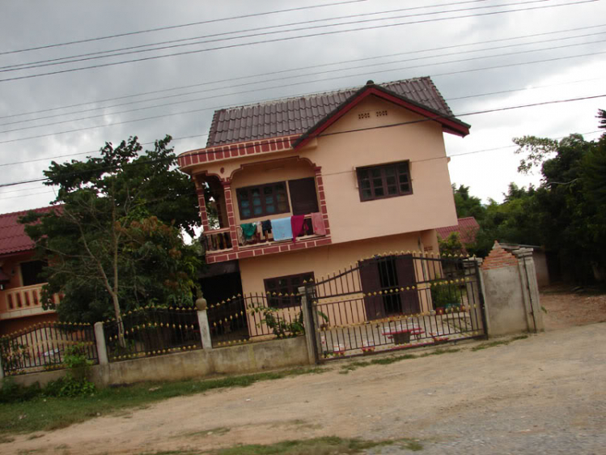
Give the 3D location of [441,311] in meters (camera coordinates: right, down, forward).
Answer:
(2.97, 1.80, 11.46)

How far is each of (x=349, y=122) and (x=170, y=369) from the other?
30.6ft

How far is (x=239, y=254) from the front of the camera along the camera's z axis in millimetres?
16499

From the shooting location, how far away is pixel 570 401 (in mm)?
6780

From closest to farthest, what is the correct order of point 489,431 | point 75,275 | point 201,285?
point 489,431, point 75,275, point 201,285

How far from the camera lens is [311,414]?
307 inches

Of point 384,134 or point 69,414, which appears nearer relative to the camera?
point 69,414

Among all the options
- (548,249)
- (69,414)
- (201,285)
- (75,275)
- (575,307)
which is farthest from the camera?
(548,249)

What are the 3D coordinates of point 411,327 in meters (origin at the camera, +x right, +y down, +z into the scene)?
(2.66, 2.45, 13.10)

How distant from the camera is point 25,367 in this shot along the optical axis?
11.8 metres

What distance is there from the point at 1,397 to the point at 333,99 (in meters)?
13.6

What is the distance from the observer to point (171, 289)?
14466 millimetres

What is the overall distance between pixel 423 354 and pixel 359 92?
27.8 ft

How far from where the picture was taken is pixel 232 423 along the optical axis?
7921 millimetres

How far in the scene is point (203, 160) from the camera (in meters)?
16.2

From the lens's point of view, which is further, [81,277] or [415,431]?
[81,277]

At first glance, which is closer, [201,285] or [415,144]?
[415,144]

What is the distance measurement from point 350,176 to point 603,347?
357 inches

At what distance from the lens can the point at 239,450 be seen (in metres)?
6.35

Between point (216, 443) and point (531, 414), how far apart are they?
3951 millimetres

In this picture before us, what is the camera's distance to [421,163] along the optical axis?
55.4ft

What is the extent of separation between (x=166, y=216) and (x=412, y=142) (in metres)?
8.56

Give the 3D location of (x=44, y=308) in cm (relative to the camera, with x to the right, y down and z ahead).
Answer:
(-755, 238, 1561)
